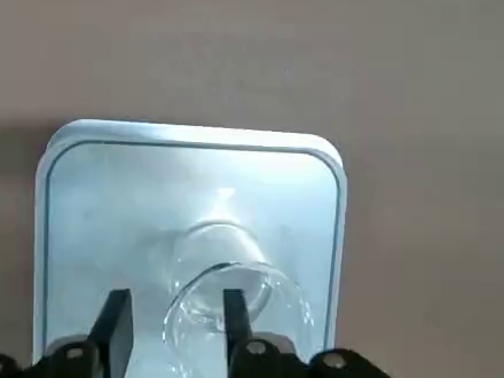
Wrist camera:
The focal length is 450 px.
finger-to-white-silver electronic scale at <78, 220> gap	6.9 centimeters.
